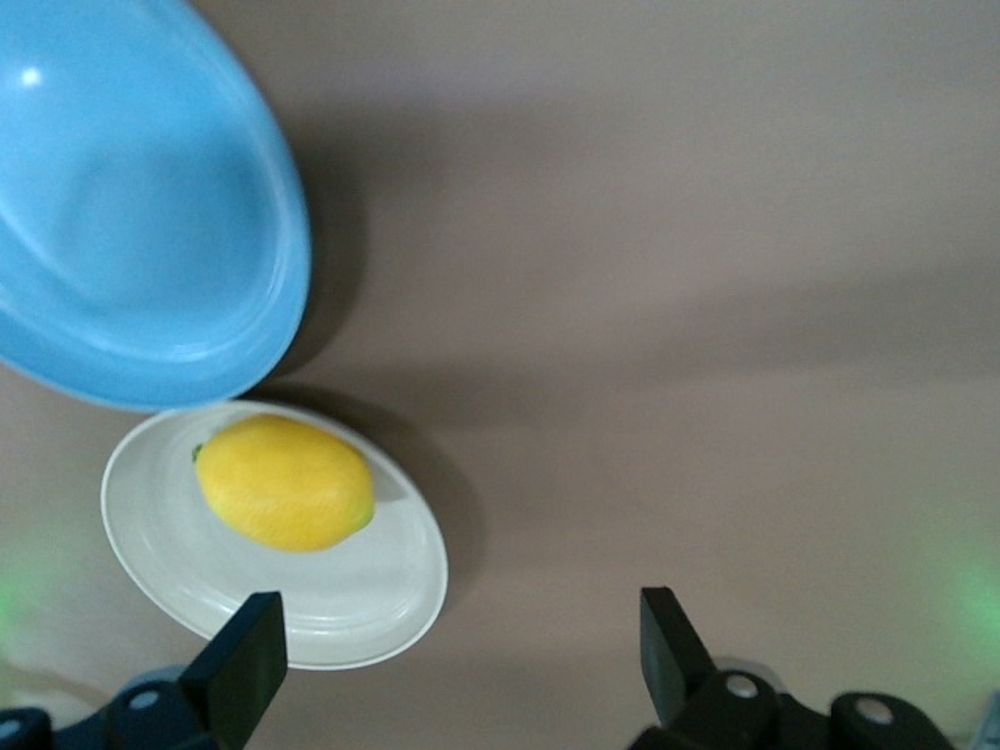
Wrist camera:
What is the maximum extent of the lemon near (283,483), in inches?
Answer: It's 3.6 inches long.
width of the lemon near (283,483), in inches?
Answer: It measures about 2.4 inches.
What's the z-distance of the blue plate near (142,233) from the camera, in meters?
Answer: Roughly 0.269 meters from the viewpoint.
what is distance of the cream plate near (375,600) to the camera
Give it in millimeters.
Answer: The camera is 384 millimeters from the cream plate near (375,600).
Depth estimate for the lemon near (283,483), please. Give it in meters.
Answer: 0.283 meters, roughly.
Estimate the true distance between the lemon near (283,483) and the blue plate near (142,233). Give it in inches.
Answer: About 5.1 inches, straight-line.
